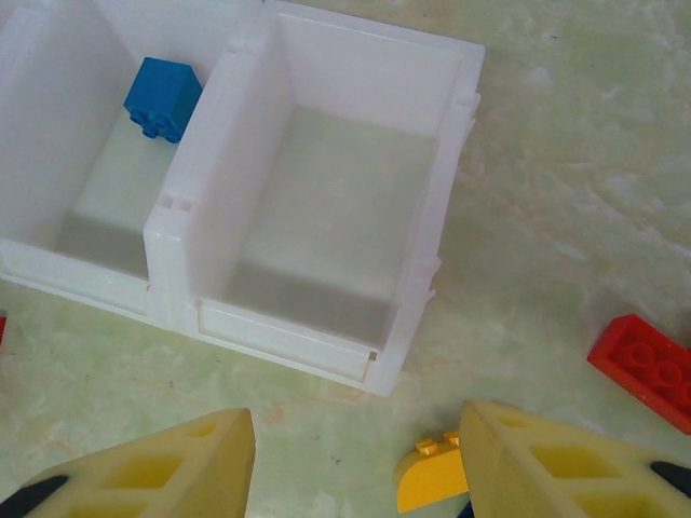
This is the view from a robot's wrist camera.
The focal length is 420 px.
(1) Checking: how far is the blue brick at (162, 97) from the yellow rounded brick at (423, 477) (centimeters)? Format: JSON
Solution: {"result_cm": 26.4}
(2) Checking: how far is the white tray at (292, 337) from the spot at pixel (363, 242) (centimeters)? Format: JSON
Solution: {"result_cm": 8.4}
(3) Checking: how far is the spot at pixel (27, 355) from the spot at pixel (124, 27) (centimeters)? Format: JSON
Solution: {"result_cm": 21.3}
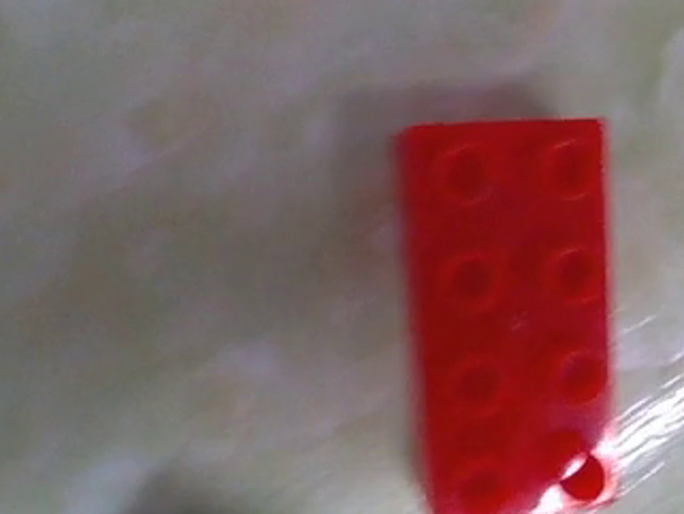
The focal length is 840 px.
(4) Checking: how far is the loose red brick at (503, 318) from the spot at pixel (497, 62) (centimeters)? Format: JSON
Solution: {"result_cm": 4.6}
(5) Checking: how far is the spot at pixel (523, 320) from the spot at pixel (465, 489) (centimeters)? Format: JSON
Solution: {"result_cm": 2.9}
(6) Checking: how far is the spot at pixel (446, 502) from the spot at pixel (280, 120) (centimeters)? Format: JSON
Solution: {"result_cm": 6.8}
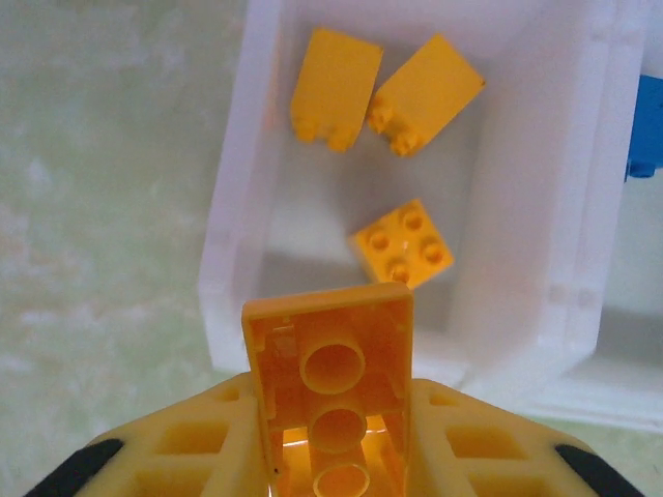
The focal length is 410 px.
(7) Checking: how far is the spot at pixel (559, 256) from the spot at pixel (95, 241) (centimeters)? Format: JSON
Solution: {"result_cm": 20.4}
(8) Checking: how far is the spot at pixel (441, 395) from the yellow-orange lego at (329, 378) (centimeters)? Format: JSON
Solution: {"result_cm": 2.3}
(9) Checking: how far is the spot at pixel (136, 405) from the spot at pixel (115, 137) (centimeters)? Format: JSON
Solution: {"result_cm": 13.4}
